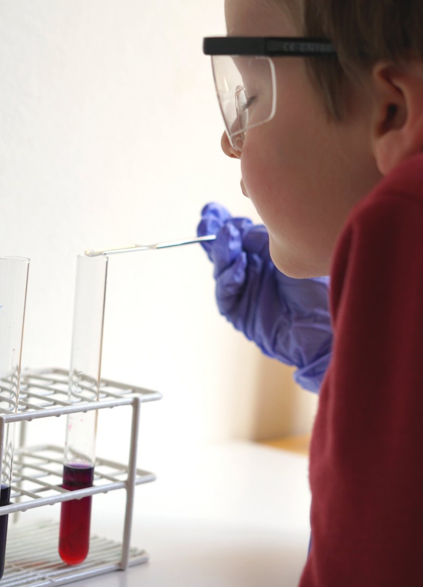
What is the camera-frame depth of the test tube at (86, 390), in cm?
86.0
